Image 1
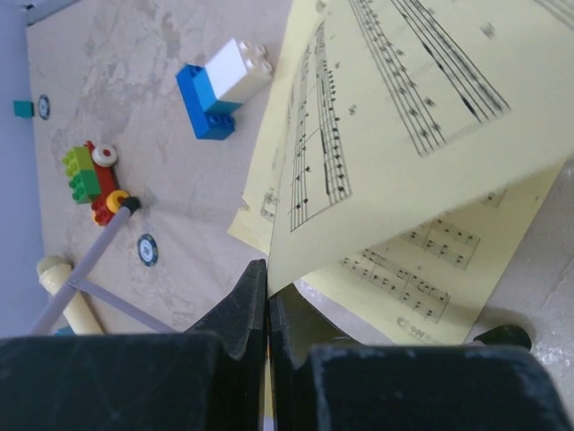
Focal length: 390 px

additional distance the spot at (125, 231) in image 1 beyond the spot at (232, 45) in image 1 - 194 mm
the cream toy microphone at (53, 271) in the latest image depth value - 576 mm
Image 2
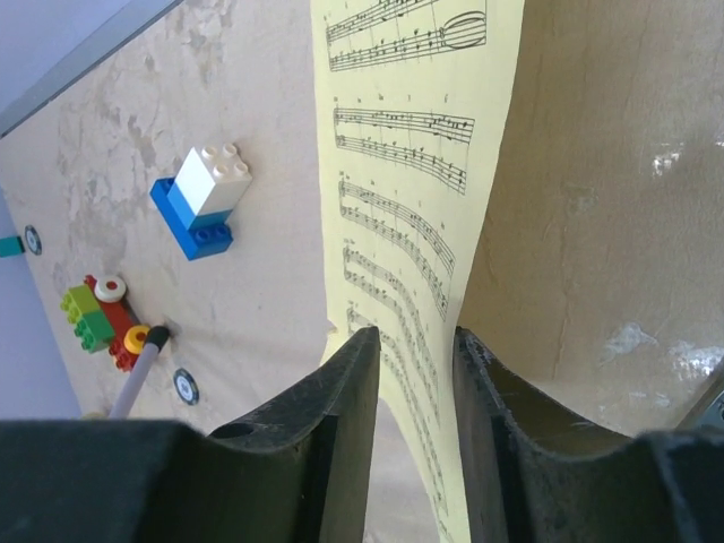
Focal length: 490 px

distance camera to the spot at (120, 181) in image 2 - 495 mm
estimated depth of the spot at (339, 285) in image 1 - 302 mm
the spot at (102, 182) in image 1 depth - 470 mm
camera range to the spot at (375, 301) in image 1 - 285 mm
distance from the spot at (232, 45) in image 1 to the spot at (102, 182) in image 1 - 268 mm
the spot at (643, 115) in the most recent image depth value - 190 mm
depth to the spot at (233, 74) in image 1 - 304 mm
